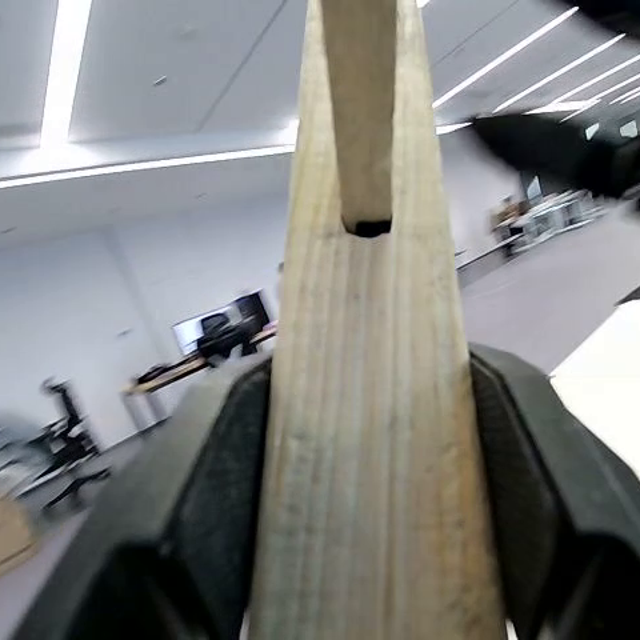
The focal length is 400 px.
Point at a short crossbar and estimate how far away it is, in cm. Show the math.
Pixel: (360, 108)
Edge pixels: (334, 118), (392, 118)
Apparent size = 392 - 334 = 58 px
Physical size ≈ 1.1 cm
Depth = focal length × physical size / apparent size = 400 × 1.1 / 58 = 7.6 cm
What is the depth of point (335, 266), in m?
0.093
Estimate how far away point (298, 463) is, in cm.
7.3
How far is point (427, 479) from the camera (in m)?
0.072
